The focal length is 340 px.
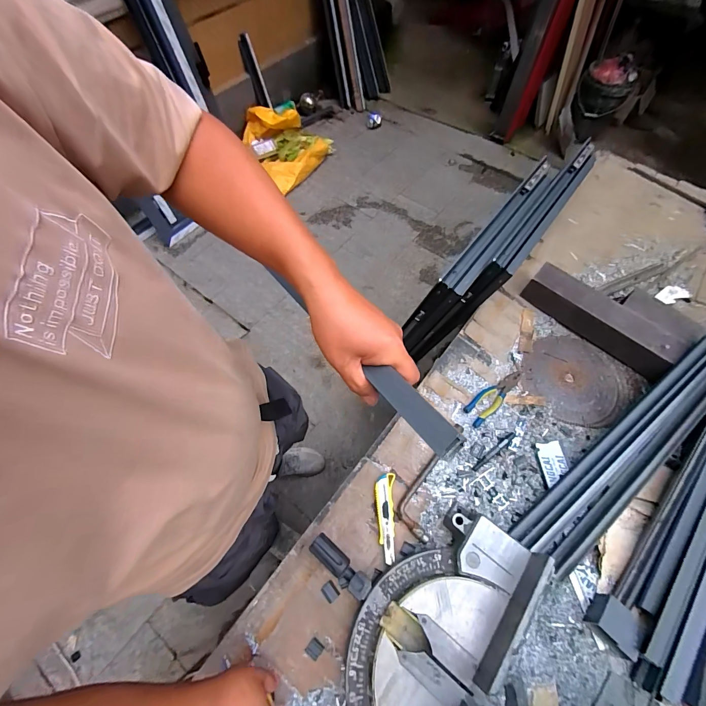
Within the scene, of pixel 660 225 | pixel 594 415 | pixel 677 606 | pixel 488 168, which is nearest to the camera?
pixel 677 606

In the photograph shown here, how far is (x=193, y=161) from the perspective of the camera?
0.321 metres

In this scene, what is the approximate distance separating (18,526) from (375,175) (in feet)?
7.697

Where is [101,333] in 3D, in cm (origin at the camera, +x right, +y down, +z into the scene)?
(-16.5, -1.3, 22.5)

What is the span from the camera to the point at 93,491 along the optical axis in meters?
0.237

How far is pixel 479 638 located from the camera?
1.860 feet

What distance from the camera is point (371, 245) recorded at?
196.6 centimetres

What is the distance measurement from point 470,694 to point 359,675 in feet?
0.575

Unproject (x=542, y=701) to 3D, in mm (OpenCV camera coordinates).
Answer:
(297, 545, 536)

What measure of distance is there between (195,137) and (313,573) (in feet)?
2.364

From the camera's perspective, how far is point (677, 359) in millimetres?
824

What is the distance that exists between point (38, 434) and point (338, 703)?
27.11 inches

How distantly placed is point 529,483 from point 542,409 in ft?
0.613

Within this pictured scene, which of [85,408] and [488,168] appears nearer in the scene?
[85,408]

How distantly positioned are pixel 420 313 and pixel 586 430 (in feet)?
1.604

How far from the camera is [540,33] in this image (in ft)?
6.084

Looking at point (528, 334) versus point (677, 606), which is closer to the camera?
point (677, 606)

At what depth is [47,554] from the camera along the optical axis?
0.701ft

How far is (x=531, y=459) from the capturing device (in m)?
0.784

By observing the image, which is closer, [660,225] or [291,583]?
[291,583]

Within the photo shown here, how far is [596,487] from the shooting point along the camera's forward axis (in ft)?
2.376

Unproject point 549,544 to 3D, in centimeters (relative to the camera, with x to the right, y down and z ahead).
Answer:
(39.3, 38.4, 68.4)

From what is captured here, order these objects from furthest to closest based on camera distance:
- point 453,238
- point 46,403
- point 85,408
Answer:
point 453,238 → point 85,408 → point 46,403
